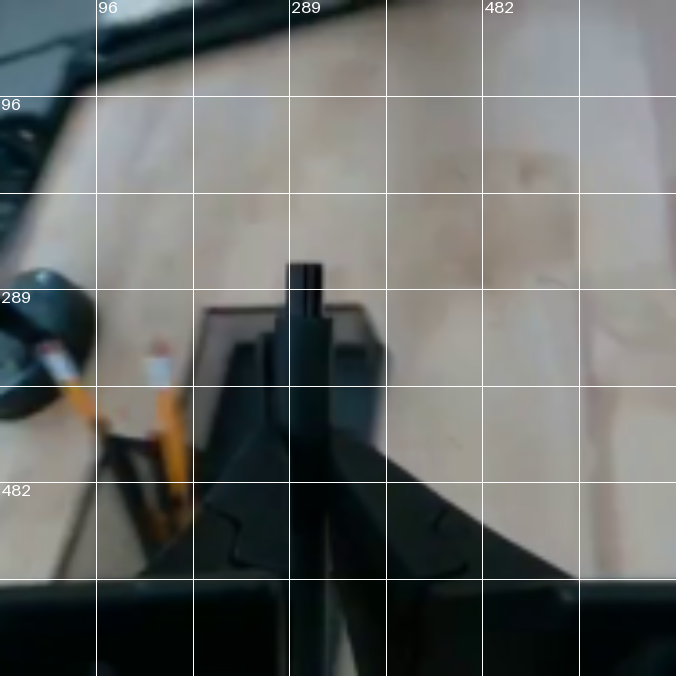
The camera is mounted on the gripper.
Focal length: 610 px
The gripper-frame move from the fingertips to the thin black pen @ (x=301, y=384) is 2 mm to the left, 14 mm up and 3 mm back.
